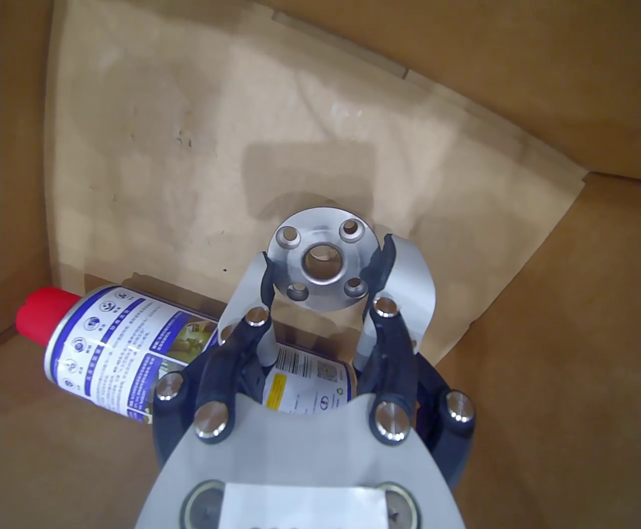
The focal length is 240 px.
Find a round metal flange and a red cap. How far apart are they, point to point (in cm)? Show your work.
Round metal flange: pixel (308, 236), depth ~ 11.1 cm
Red cap: pixel (47, 305), depth ~ 12.5 cm
Difference across the image ~ 14.9 cm
Depth difference = 12.5 - 11.1 = 1.4 cm
Straight-line distance = sqrt(difference across the image**2 + depth difference**2) = sqrt(14.9**2 + 1.4**2) = 15.0 cm
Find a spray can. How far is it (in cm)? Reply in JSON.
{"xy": [110, 342], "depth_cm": 11.2}
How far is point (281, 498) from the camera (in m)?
0.044
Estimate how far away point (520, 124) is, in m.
0.102
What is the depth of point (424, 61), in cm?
9.0
